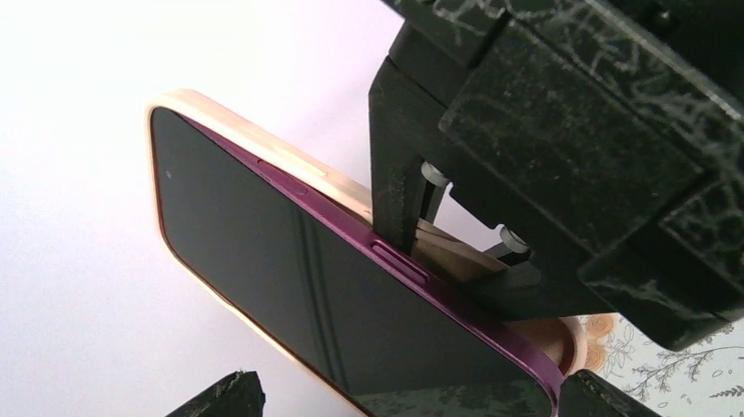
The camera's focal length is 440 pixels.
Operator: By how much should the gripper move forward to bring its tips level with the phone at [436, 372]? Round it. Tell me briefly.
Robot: 2 cm ahead.
